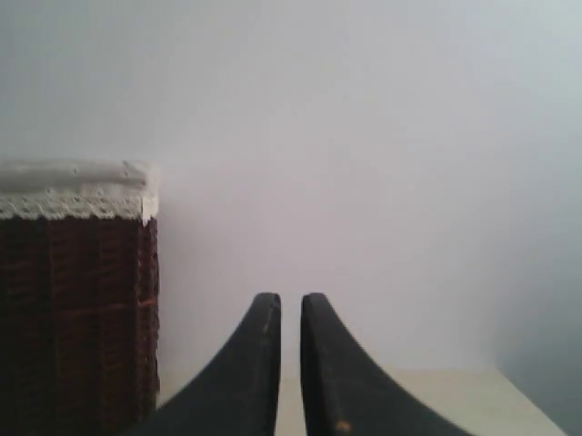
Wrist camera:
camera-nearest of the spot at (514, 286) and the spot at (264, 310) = The spot at (264, 310).
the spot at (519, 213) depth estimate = 728 mm.
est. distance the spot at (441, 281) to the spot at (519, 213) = 165 mm.
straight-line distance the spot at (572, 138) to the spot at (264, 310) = 765 mm.
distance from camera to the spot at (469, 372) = 783 mm.
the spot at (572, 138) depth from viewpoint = 709 mm.
